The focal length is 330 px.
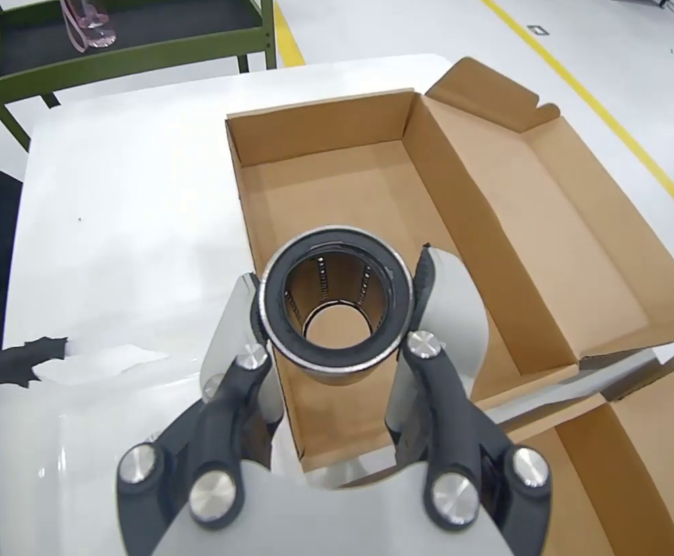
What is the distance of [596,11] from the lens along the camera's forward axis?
1914 millimetres

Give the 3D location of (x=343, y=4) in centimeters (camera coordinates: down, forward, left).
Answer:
(-146.8, 165.7, -2.7)

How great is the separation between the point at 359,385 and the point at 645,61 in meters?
2.65

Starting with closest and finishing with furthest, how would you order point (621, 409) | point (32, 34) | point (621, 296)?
point (621, 409) → point (621, 296) → point (32, 34)

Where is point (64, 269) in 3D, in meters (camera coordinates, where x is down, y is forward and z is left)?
(-0.008, 0.316, 0.270)

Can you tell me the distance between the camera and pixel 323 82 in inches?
17.60

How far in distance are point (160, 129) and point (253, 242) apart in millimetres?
249

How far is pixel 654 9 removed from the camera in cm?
207.1

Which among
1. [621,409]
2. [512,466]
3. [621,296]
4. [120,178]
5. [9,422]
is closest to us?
[512,466]

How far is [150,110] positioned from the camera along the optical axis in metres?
0.41

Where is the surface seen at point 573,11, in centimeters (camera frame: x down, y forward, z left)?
(-174.0, 187.4, -153.2)

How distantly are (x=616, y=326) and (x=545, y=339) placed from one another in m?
0.10

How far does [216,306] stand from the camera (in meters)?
0.31

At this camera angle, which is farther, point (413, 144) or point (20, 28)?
point (20, 28)

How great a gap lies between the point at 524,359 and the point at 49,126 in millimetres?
602

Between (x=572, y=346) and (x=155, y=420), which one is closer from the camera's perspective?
(x=572, y=346)

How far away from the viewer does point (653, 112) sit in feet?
4.70

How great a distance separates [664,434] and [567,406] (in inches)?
3.30

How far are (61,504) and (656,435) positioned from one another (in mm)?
441

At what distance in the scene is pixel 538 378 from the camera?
0.725 ft

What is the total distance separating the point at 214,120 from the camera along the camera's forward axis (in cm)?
41.0

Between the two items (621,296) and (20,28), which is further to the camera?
(20,28)

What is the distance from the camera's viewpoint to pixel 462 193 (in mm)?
310
